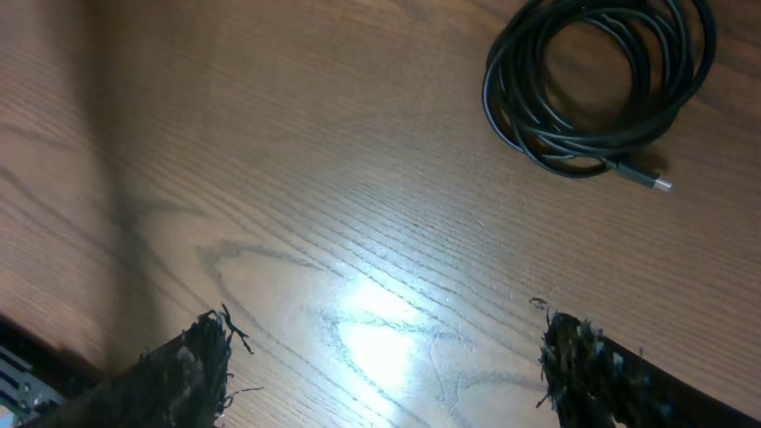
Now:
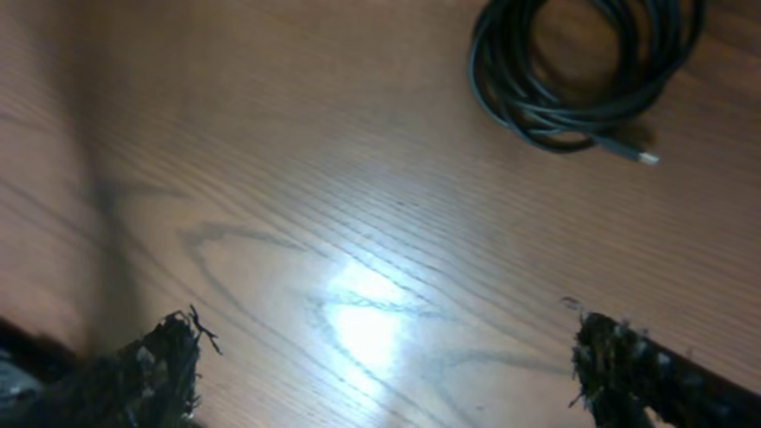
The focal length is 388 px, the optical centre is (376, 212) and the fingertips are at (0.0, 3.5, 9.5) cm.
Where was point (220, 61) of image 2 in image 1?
[241, 84]
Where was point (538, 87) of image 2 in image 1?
[551, 114]
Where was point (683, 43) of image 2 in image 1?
[694, 72]
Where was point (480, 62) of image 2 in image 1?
[494, 88]
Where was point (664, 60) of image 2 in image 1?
[676, 88]
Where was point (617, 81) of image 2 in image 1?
[629, 108]
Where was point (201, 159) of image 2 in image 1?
[221, 179]
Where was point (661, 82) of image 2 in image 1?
[674, 110]
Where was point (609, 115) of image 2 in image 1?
[623, 142]
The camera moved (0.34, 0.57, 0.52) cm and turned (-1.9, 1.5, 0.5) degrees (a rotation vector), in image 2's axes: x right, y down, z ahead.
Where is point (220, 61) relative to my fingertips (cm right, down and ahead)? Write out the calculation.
In image 1: (241, 84)
Lens distortion: small, but the point shifts too little to triangulate reliably
Estimated depth ~ 27.1 cm
Right of the camera = (x - centre x) * depth / focal length = (220 - 376) * 27.1 / 388 = -10.9 cm
Down from the camera = (y - centre y) * depth / focal length = (61 - 212) * 27.1 / 388 = -10.5 cm
From the fingertips = (right, down, depth) - fingertips = (-10.9, -10.5, 27.1) - (0.0, 3.5, 9.5) = (-10.9, -14.0, 17.6) cm
Between the fingers? no
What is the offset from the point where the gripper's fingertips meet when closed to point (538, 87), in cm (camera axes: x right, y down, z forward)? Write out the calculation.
In image 1: (551, 114)
Lens distortion: small, but the point shifts too little to triangulate reliably
Estimated depth ~ 21.0 cm
Right of the camera = (x - centre x) * depth / focal length = (538 - 376) * 21.0 / 388 = 8.8 cm
Down from the camera = (y - centre y) * depth / focal length = (87 - 212) * 21.0 / 388 = -6.8 cm
From the fingertips = (right, down, depth) - fingertips = (8.8, -6.8, 21.0) - (0.0, 3.5, 9.5) = (8.8, -10.3, 11.5) cm
Between the fingers? no
